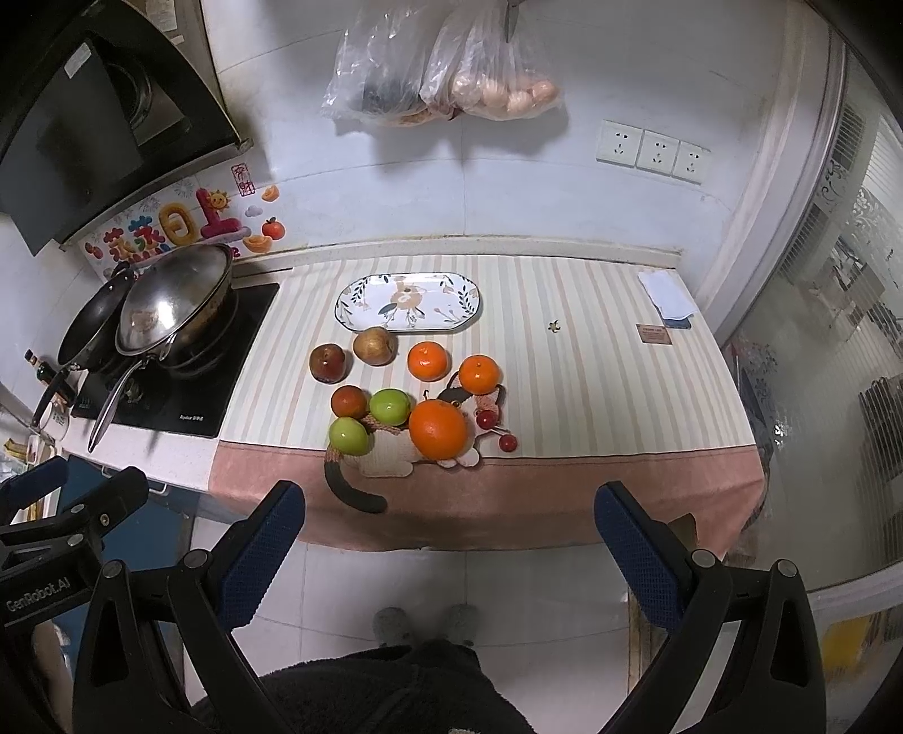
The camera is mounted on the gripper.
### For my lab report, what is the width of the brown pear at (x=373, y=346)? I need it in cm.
Approximately 7.5 cm.

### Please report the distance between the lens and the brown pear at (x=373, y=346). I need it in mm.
It's about 543 mm away.

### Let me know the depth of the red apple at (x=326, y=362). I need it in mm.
Somewhere near 531 mm.

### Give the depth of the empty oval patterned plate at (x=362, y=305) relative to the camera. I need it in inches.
It's about 26.0 in away.

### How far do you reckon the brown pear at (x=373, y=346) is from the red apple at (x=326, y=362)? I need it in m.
~0.080 m

